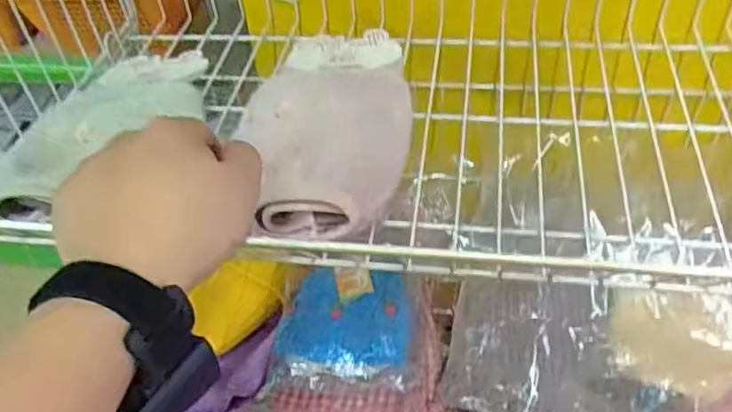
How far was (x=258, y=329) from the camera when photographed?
74.7 cm

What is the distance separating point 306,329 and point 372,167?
0.296 m

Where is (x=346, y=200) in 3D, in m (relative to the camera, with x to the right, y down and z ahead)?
(-0.013, -0.004, 0.452)

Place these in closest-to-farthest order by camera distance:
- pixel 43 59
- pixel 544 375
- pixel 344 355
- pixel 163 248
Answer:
pixel 163 248, pixel 544 375, pixel 344 355, pixel 43 59

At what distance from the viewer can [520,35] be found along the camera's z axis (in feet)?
2.163

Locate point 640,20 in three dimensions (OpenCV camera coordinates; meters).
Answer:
(0.276, -0.187, 0.648)

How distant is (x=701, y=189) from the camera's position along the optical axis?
0.736 meters

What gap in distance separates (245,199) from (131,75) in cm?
40.2

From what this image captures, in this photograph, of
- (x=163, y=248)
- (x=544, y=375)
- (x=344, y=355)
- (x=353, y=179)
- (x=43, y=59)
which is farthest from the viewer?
(x=43, y=59)

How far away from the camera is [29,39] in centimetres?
112.6

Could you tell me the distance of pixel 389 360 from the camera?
66.3 cm

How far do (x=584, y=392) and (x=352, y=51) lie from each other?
0.404 meters

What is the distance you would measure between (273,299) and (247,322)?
0.051 m

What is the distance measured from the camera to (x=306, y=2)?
2.283ft

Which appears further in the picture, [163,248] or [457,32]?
[457,32]

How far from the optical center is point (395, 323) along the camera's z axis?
700 mm

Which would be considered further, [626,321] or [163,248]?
[626,321]

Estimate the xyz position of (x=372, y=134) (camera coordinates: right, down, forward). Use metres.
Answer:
(0.005, -0.054, 0.483)

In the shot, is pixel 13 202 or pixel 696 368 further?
pixel 696 368

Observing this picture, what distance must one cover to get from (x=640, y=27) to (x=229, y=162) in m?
0.498

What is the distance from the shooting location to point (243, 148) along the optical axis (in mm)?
348

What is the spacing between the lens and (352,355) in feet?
2.184

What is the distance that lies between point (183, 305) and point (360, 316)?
1.431ft
